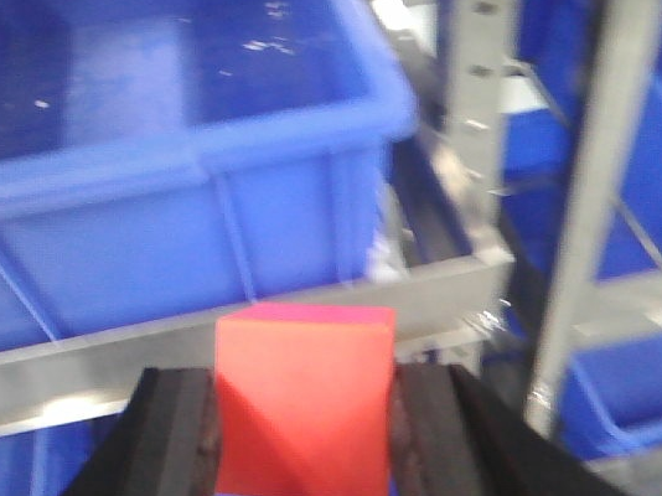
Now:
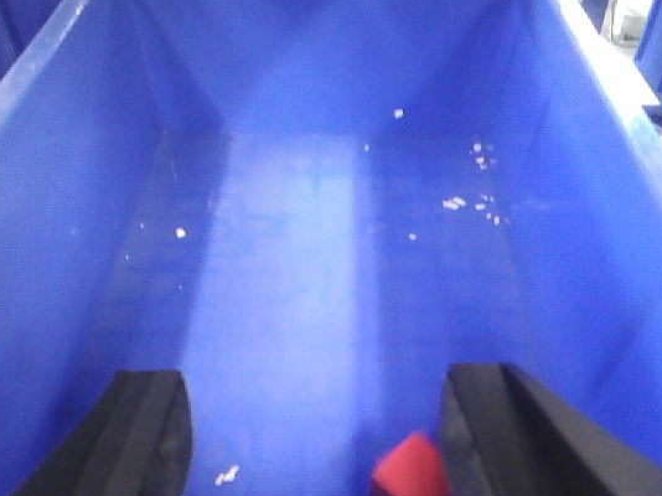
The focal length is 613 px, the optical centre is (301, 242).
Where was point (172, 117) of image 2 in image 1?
[17, 21]
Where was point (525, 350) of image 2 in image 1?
hidden
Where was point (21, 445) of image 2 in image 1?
out of view
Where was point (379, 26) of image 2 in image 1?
out of view
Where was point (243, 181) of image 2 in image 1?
[87, 60]
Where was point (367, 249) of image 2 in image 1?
[191, 87]
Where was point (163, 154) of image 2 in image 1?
[15, 53]
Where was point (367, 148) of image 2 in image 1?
[185, 19]
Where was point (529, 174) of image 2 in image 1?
[292, 3]
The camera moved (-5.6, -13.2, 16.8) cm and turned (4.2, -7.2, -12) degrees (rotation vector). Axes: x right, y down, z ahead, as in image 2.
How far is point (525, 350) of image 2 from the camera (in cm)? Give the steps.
In image 1: hidden, so can't triangulate
Depth ≈ 41.8 cm
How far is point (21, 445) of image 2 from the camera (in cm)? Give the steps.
In image 1: out of view, so can't triangulate
Depth ≈ 34.7 cm
